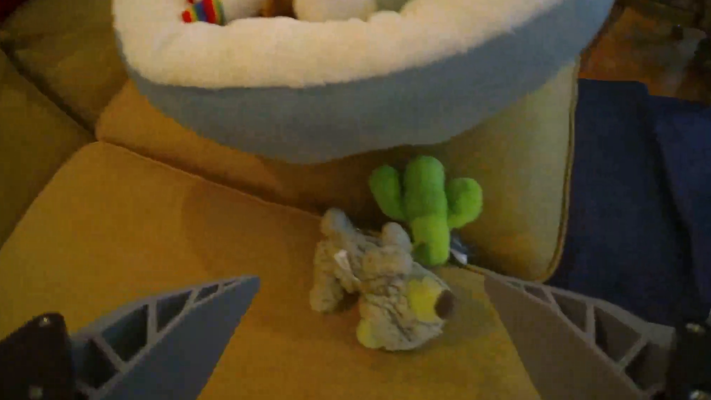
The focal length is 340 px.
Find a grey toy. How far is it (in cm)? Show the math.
Position in the image: (378, 295)
Opposite edges: (367, 347), (396, 223)
Span in the image = sqrt((396 - 367)^2 + (347 - 223)^2) = 127 px
Real span ≈ 8.9 cm
Distance from the camera = focal length * real span / span in the image = 340 * 8.9 / 127 = 23.8 cm
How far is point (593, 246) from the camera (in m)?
0.930
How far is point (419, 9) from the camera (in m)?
0.196
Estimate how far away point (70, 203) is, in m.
0.391
